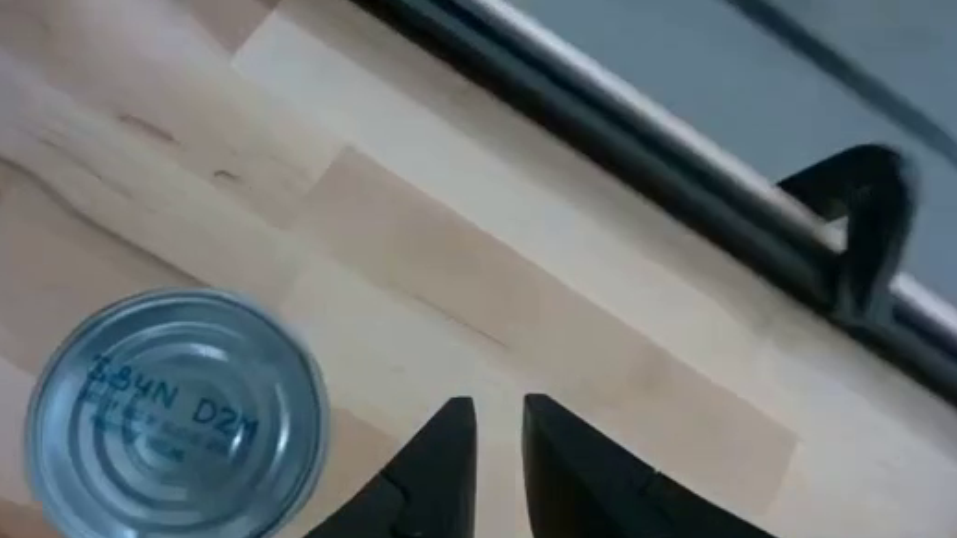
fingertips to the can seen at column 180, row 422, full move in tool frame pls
Left 9.1 centimetres, down 3.1 centimetres, forward 6.0 centimetres
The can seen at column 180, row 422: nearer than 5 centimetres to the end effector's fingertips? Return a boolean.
False
